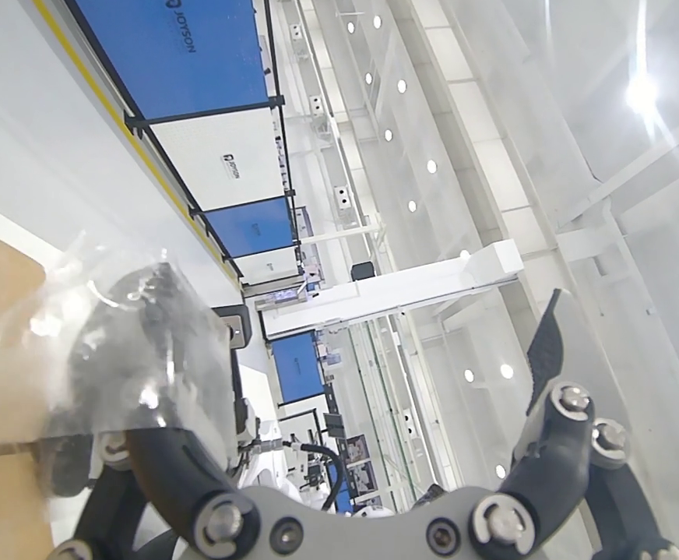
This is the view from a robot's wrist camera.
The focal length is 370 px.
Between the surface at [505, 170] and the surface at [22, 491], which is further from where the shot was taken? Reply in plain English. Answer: The surface at [505, 170] is the more distant one.
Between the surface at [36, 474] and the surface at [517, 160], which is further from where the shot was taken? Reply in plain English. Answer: The surface at [517, 160] is the more distant one.
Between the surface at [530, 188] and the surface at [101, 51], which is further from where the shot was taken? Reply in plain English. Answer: The surface at [530, 188] is the more distant one.
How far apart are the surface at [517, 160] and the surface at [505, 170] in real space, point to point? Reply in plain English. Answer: About 0.21 m, straight-line.
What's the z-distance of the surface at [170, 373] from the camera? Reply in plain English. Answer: Around 0.09 m.
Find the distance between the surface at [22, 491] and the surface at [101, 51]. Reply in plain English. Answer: They're about 2.68 m apart.
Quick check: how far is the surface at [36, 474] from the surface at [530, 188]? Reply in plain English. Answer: Best guess: 5.92 m.
